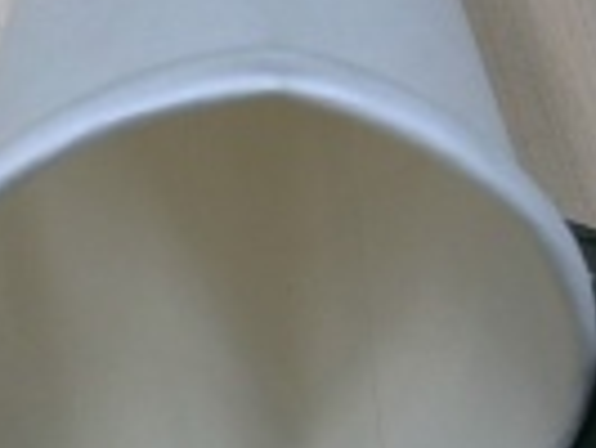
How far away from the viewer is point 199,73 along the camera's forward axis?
0.199 feet

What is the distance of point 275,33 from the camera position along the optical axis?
2.56 inches

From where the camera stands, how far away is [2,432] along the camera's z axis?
0.252 ft

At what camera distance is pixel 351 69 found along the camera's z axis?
0.064 meters

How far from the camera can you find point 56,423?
7.8cm

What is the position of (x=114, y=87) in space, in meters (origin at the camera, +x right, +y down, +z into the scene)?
(-0.012, -0.009, 0.061)

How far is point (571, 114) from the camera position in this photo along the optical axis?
0.191 m

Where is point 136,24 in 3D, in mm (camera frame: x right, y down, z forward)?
(-11, -14, 67)

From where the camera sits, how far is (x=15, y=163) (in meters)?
0.062

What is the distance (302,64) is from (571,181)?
0.138 meters

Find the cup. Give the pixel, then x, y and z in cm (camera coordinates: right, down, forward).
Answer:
[230, 6], at (-0.5, -1.5, 6.7)

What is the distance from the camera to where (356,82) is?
6.3 centimetres
